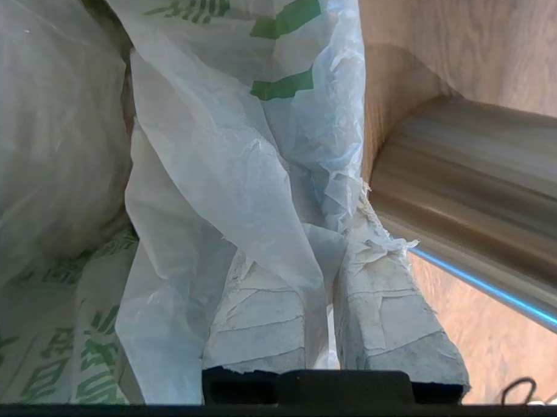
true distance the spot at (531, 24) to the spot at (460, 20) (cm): 14.4
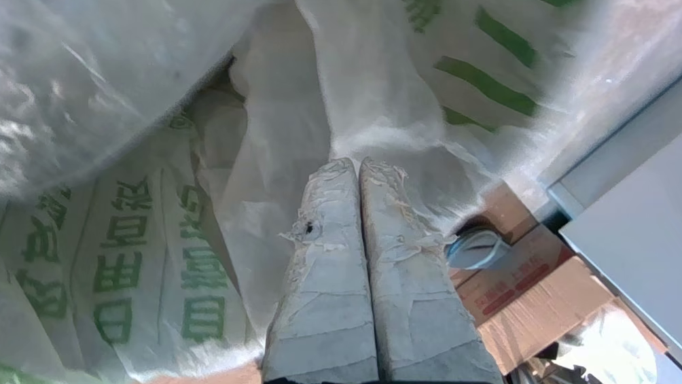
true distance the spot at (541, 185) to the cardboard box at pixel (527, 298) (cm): 25.1
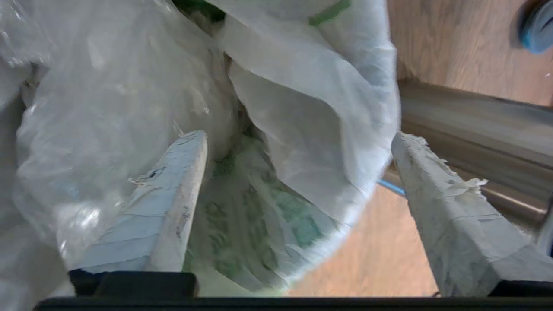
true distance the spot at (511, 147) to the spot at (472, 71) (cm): 33.6
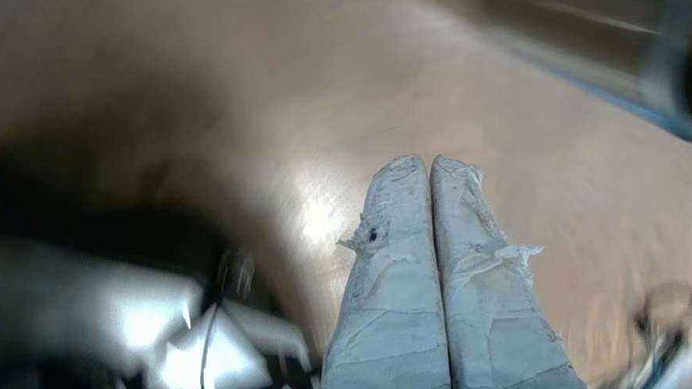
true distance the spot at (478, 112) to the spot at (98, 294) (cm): 51.5
